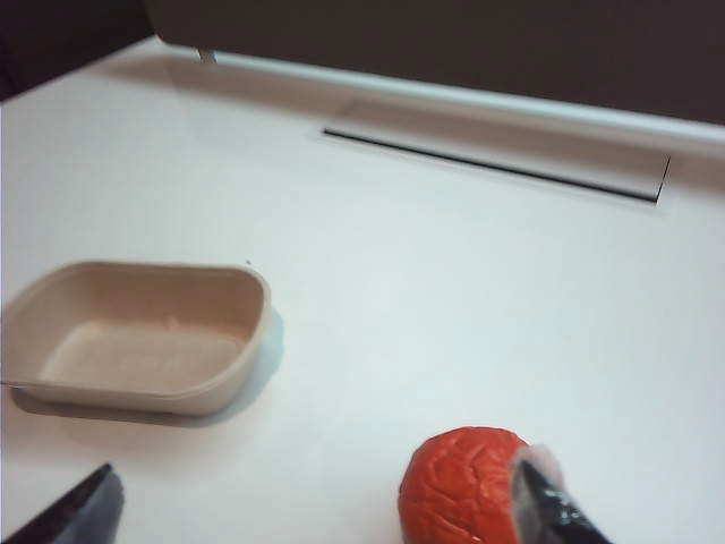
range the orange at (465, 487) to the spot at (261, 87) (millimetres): 674
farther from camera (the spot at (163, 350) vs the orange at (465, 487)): spot at (163, 350)
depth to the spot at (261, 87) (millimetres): 754
